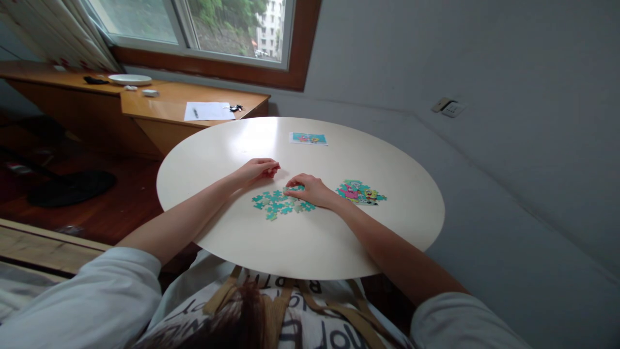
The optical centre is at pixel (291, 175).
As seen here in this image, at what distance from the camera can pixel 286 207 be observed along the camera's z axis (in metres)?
0.329

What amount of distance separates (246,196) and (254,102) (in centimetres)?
89.3

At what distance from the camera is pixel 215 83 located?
3.595ft

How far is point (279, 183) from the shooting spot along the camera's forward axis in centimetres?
38.2

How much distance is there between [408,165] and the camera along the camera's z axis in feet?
1.816

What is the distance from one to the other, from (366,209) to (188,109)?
3.044ft

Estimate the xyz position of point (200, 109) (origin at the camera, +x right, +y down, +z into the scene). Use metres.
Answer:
(-0.443, -0.429, 0.753)

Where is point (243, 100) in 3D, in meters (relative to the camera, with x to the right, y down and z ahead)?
(-0.287, -0.604, 0.936)

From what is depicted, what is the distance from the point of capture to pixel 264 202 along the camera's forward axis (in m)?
0.333

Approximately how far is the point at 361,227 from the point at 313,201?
102 millimetres

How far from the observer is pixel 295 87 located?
3.726 ft

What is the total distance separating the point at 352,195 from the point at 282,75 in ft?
3.954

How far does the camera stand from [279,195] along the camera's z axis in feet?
1.159

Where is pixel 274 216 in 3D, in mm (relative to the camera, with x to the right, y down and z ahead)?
(-34, 107, 307)

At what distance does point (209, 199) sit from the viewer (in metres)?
0.269

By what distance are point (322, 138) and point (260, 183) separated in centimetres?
37.4

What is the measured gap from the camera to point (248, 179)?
316 mm

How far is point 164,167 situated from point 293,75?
1.159m
